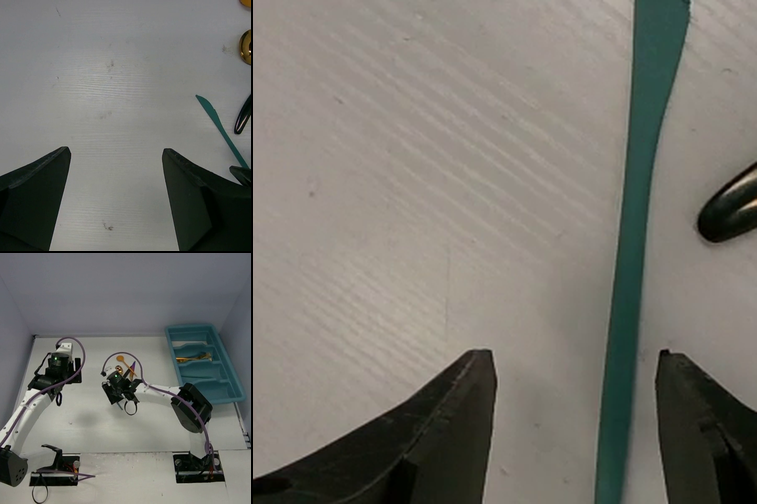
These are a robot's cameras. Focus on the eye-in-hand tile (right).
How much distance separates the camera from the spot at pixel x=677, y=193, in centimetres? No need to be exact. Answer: 17
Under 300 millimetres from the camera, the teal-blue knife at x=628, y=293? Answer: yes
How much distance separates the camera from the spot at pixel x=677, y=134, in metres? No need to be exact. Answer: 0.17
